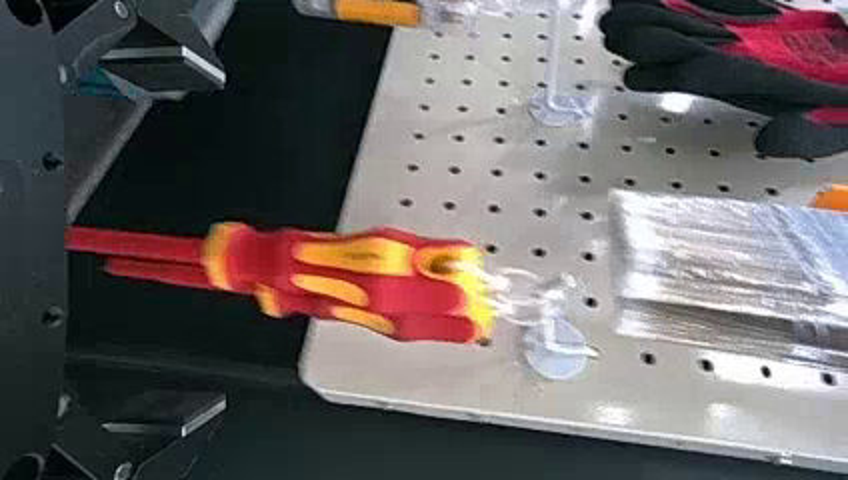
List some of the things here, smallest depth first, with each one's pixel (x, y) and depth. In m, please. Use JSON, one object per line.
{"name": "clear plastic package", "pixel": [771, 281], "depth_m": 0.135}
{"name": "orange handled tool", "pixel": [399, 285], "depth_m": 0.150}
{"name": "black red glove", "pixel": [789, 67], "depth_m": 0.235}
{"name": "white pegboard", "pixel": [451, 147], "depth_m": 0.309}
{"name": "clear plastic hook", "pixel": [551, 107], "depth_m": 0.316}

